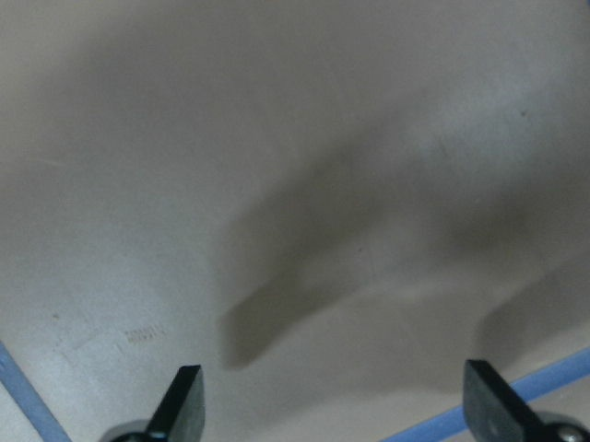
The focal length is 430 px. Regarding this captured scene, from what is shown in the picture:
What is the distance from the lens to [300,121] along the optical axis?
0.477ft

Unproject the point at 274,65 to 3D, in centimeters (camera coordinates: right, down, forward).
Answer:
(-0.8, -5.2, 14.3)

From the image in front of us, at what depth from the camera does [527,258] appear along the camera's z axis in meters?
0.150

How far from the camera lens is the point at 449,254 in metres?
0.151

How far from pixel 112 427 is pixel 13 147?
0.372 feet

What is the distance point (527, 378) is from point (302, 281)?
91 millimetres

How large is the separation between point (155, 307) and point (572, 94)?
16.3cm

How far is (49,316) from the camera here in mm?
162

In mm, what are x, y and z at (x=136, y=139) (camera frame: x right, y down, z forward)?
(-57, -28, 149)

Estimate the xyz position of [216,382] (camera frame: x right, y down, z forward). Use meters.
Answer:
(-0.032, 0.063, 0.164)

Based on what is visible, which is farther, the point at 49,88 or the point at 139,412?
the point at 139,412

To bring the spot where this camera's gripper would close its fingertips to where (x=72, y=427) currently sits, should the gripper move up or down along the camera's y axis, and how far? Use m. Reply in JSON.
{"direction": "down", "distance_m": 0.025}

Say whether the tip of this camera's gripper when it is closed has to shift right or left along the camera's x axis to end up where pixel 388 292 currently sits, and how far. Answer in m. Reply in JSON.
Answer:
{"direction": "right", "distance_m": 0.021}

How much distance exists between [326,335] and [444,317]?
0.044 m

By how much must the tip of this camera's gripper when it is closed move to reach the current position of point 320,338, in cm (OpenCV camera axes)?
(-0.4, -1.4, -0.2)

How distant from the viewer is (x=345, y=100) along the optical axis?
0.144 meters

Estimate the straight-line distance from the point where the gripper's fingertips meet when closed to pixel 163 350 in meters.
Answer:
0.064

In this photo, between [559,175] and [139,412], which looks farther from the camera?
[139,412]

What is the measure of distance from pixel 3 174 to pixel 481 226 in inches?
6.77

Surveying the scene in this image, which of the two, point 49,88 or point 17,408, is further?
point 17,408

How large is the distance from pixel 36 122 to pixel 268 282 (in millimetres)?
100

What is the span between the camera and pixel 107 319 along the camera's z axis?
162 mm

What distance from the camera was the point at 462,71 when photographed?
0.140 metres

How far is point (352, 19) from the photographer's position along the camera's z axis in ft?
0.457

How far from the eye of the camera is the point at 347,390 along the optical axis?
0.162m
